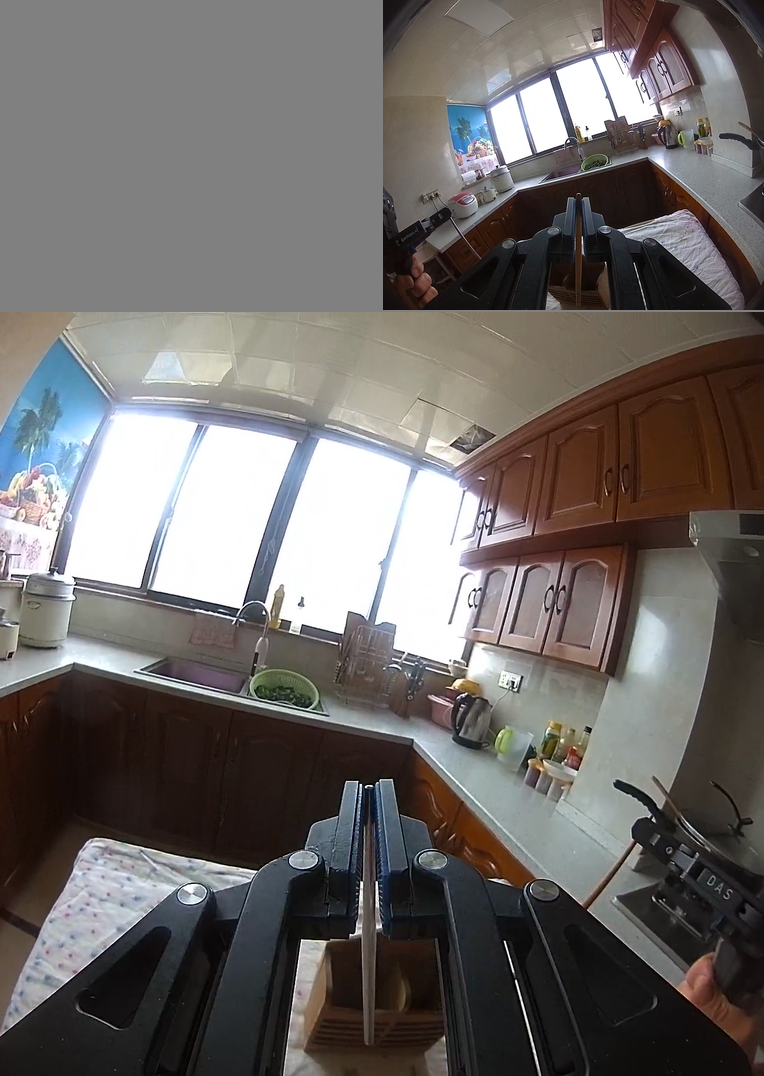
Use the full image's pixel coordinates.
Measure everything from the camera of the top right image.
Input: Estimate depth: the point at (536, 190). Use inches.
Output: 59.4 in.
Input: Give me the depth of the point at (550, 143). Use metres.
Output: 2.189 m.
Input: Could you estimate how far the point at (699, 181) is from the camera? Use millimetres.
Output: 505 mm.
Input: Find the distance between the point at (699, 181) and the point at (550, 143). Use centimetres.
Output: 198.4 cm.
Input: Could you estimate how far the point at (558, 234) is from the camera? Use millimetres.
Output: 74 mm.
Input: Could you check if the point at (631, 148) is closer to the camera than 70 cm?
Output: No.
